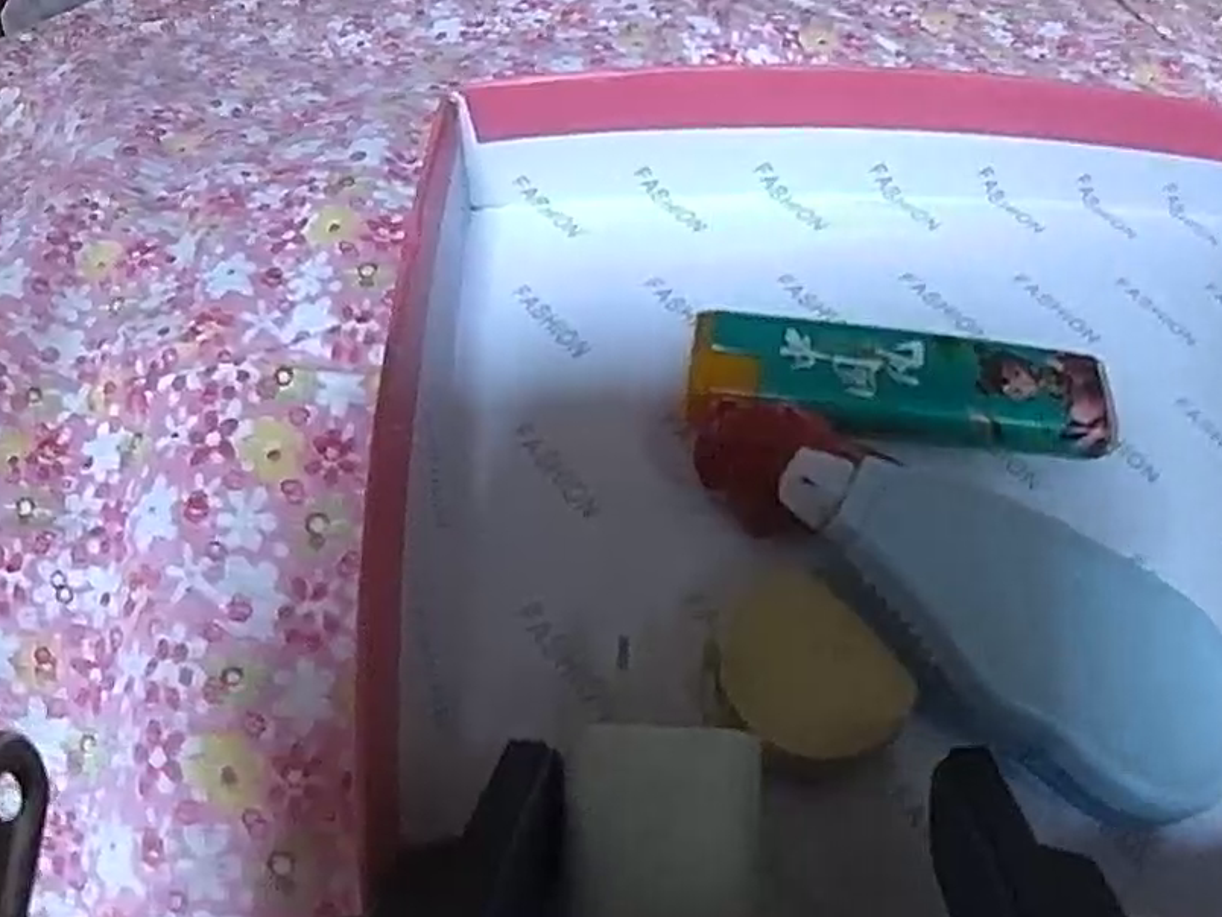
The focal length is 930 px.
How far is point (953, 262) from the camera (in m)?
0.200
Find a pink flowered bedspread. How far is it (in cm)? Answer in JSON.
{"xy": [75, 315], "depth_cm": 17.8}
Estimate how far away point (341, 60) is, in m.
0.279
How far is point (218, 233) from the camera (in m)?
0.196
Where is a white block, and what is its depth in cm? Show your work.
Position in the image: (666, 803)
Edge pixels: (567, 839), (757, 839)
Apparent size = 757 - 567 = 190 px
Physical size ≈ 2.3 cm
Distance from the camera = focal length × physical size / apparent size = 930 × 2.3 / 190 = 11.3 cm
